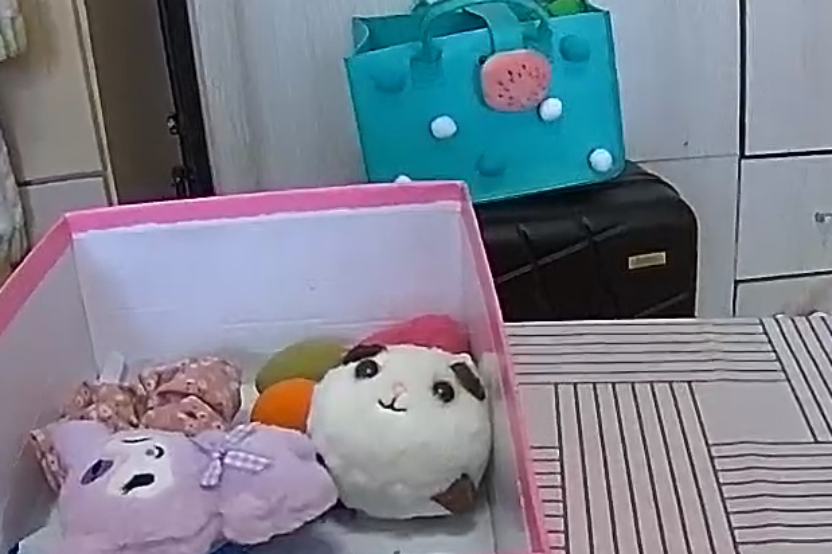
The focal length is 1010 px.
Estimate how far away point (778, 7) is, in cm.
117.9
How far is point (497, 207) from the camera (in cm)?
110.7
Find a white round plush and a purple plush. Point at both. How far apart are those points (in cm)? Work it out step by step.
White round plush: at (405, 432), depth ~ 37.3 cm
Purple plush: at (176, 492), depth ~ 34.3 cm
Offset in the image plane ~ 8.2 cm
Depth offset = 37.3 - 34.3 = 3.0 cm
Total distance = sqrt(offset in the image plane**2 + depth offset**2) = sqrt(8.2**2 + 3.0**2) = 8.7 cm
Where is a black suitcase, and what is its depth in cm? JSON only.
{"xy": [593, 250], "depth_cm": 108.6}
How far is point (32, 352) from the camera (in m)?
0.425
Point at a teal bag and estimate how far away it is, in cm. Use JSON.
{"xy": [485, 102], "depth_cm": 102.9}
